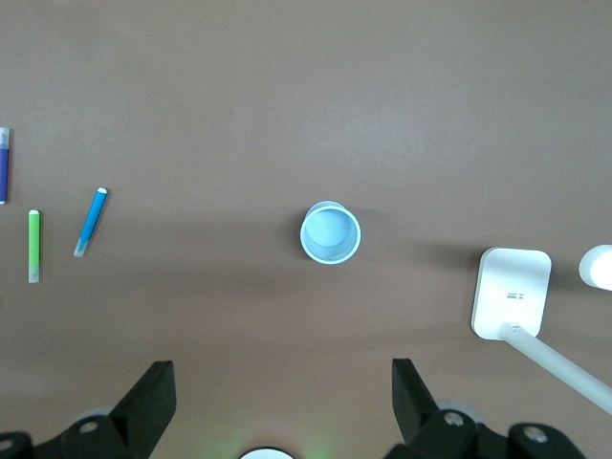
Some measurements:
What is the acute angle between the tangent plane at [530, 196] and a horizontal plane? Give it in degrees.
0
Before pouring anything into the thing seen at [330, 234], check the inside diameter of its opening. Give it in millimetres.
82
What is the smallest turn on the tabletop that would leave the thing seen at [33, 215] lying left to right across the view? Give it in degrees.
83
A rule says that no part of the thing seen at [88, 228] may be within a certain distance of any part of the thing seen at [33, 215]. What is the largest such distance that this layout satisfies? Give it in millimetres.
61
